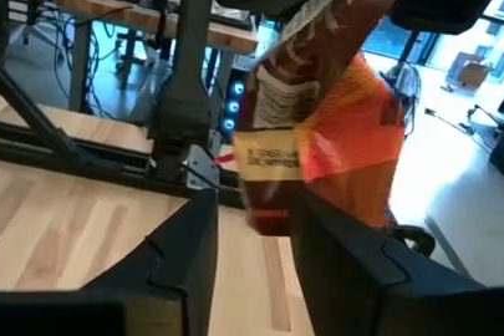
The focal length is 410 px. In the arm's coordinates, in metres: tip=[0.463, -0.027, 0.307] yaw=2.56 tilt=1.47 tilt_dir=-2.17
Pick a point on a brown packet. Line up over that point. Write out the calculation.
Brown packet: pixel (326, 106)
Going straight down, the gripper lands at: (262, 209)
Offset right in the image ≈ 0.011 m
Offset up in the image ≈ 0.010 m
Image right, in the arm's axes = (cos(yaw), sin(yaw)) = (cos(2.56), sin(2.56)) = (-0.836, 0.549)
Image up, in the arm's axes = (-sin(yaw), cos(yaw)) = (-0.549, -0.836)
Move = offset right × image right + offset up × image up = 0.011 × (-0.836, 0.549) + 0.010 × (-0.549, -0.836) = (-0.015, -0.002) m
Goal = tip + move = (0.463, -0.027) + (-0.015, -0.002) = (0.448, -0.029) m
Length of the move = √((-0.015)² + (-0.002)²) = 0.015 m
Lined up already (within 0.02 m)? 0.015 < 0.02, so yes
